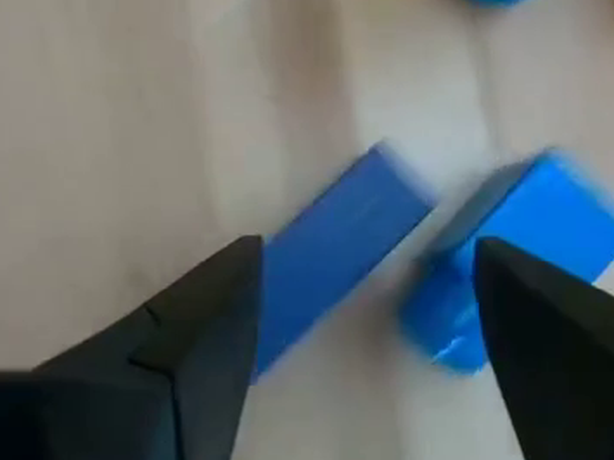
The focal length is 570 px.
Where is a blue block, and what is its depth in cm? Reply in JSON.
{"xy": [326, 251], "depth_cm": 14.7}
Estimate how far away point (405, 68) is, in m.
0.18
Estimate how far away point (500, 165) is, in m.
0.17
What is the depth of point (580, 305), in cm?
7.6
